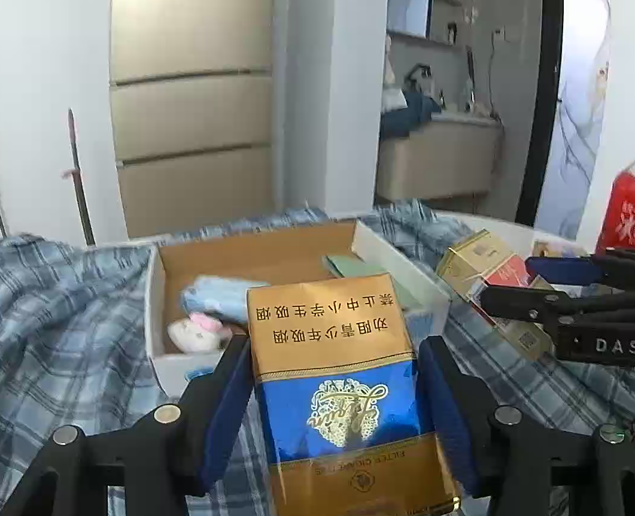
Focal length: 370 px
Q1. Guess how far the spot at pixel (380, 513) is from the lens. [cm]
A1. About 8.6 cm

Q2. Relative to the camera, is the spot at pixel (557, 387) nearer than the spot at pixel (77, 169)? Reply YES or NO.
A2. YES

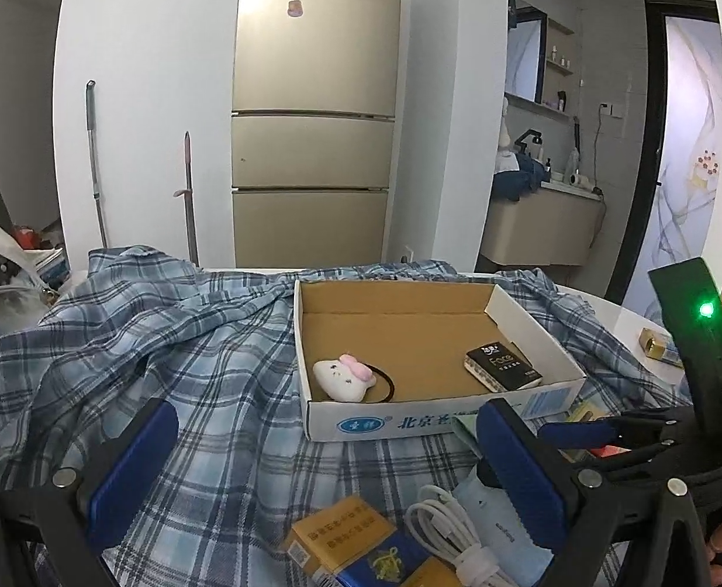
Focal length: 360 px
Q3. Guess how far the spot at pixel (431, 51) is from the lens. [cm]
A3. About 126.1 cm

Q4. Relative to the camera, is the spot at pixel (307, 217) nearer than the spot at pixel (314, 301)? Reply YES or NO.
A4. NO

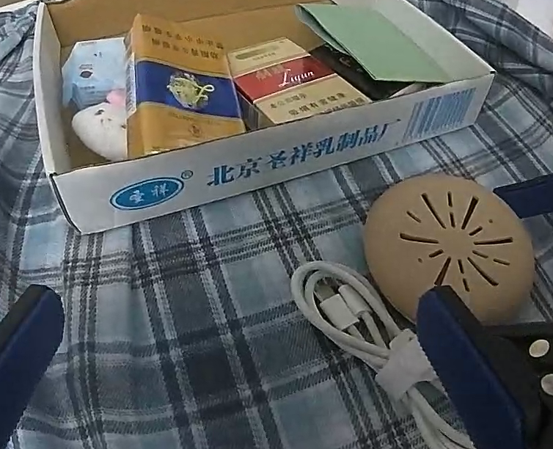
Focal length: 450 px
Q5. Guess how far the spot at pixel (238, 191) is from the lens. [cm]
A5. About 20.9 cm

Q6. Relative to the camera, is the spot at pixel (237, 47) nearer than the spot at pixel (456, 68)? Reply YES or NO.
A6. NO

